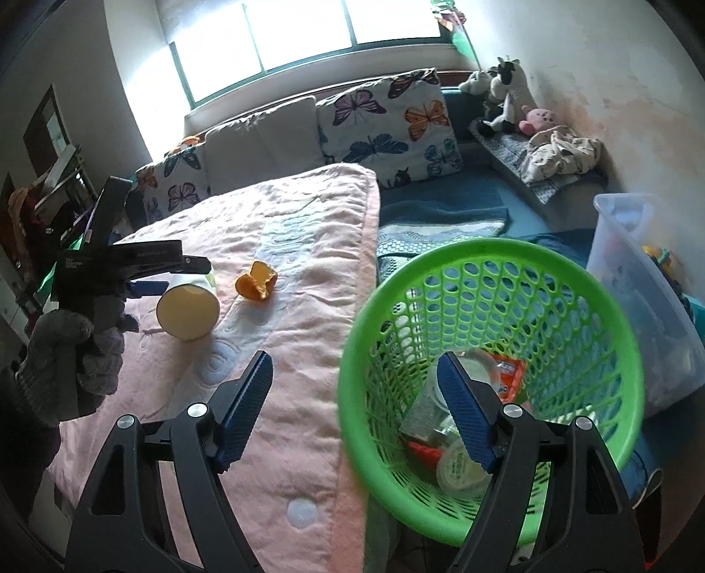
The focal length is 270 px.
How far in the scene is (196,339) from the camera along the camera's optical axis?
10.37 inches

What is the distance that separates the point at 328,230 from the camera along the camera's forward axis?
34.2 cm

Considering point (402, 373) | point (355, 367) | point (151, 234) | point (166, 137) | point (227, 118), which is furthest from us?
point (227, 118)

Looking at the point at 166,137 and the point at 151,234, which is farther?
the point at 166,137

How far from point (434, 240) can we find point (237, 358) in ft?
2.138

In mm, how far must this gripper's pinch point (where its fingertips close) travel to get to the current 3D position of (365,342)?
85

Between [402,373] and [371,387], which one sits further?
[402,373]

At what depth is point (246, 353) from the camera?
237mm

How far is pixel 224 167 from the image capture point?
3.555 feet

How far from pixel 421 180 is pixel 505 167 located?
0.360m

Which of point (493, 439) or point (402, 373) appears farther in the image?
point (402, 373)

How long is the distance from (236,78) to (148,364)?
2178mm

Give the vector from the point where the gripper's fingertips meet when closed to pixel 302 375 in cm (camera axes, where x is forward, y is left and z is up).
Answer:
(7.7, 4.3, -3.6)

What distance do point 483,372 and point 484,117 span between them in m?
1.194

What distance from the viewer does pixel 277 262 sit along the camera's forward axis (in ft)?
1.083

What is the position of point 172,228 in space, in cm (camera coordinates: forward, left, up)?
(52.5, 42.8, 13.0)

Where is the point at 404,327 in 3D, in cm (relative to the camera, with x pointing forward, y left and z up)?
(27.5, -5.1, -4.5)

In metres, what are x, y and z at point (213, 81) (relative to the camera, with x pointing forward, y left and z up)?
(1.469, 1.110, 1.591)

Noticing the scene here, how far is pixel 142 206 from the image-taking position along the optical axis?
123.3cm

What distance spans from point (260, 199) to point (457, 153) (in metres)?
0.928

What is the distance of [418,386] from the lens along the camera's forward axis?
351 millimetres

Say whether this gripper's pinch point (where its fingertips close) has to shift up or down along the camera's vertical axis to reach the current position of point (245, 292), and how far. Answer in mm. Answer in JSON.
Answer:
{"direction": "up", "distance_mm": 27}

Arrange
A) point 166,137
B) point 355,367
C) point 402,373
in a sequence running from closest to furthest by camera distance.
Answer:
point 355,367
point 402,373
point 166,137

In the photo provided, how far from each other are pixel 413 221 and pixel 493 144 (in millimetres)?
537

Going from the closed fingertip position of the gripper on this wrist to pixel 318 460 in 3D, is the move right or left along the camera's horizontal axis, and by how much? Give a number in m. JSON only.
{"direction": "left", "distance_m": 0.025}

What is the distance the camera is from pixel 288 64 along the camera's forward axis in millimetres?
1447

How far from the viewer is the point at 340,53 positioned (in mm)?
1399
